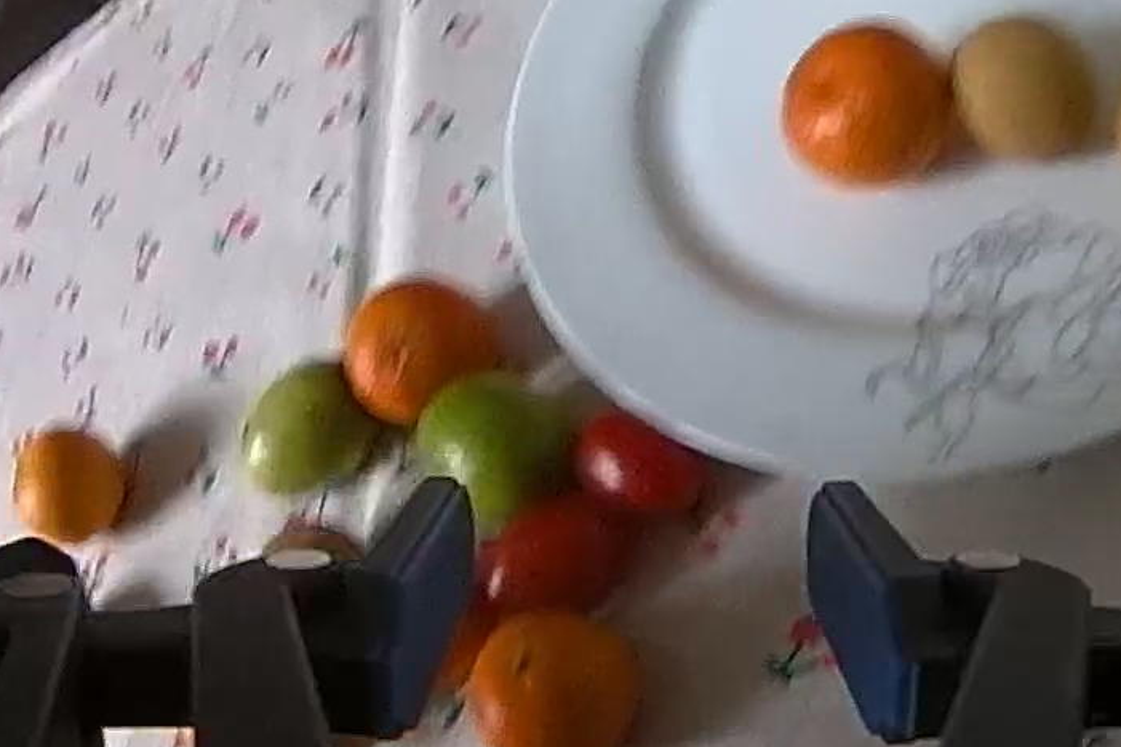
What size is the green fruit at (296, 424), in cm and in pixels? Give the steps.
True size ≈ 2.6 cm
Opposite edges: (271, 383), (332, 484)
Apparent size = sqrt((332 - 271)^2 + (484 - 383)^2) = 118 px
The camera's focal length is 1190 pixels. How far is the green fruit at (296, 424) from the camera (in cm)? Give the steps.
Distance = focal length * true size / apparent size = 1190 * 2.6 / 118 = 26.2 cm
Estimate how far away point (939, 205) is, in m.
0.23
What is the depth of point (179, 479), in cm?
29.2
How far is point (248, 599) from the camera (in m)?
0.09
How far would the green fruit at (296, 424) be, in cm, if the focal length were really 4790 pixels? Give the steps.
Distance = focal length * true size / apparent size = 4790 * 2.6 / 118 = 105.5 cm
